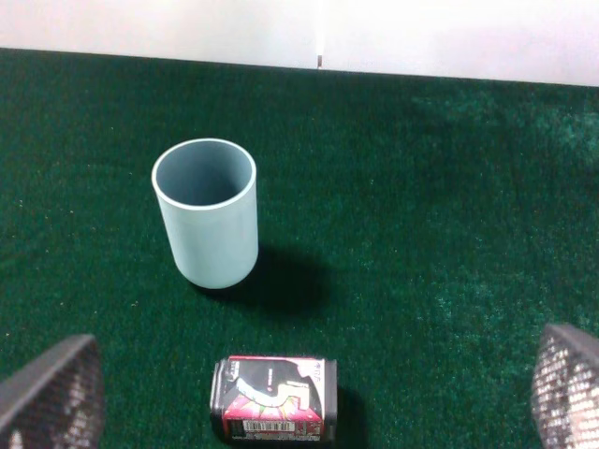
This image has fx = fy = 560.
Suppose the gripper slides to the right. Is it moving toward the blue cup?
Nope
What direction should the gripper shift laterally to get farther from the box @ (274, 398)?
Right
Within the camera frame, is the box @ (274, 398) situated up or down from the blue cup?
Down
